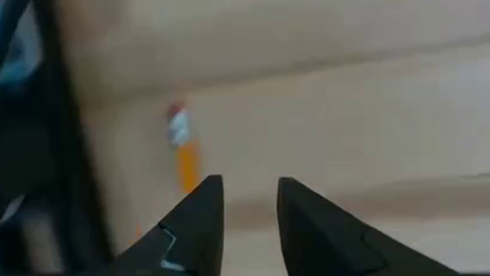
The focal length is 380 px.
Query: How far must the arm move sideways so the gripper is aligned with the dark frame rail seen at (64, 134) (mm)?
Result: left 79 millimetres
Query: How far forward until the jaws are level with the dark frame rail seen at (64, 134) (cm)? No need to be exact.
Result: 7 centimetres
